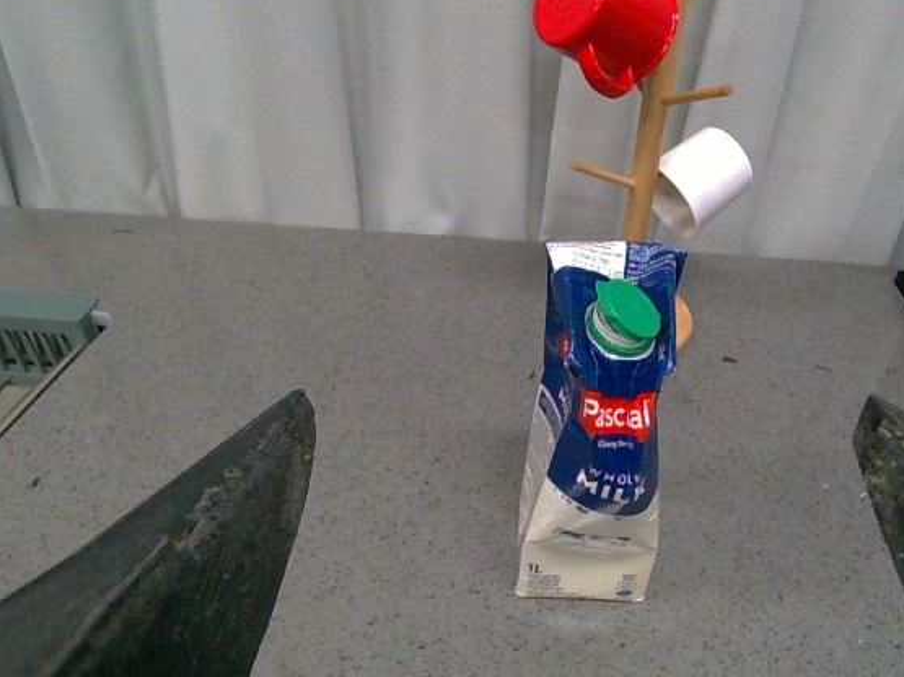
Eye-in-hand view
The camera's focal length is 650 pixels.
1. Checking: how far is the red cup near x=608, y=17 from my camera right now?
Depth: 0.395 metres.
2. how far should the hand go to the side and up or down to be in front of the red cup near x=608, y=17
About 0.045 metres right and 0.017 metres up.
3. Please estimate how far the wooden mug tree lies ahead of the gripper tips along its pointing axis.
Around 0.405 metres forward.
4. How far are the fingers' ends from the small white cup near x=706, y=171?
roughly 0.448 metres
5. left/right distance from the fingertips to the wooden mug tree
Best guess: 0.093 metres right.
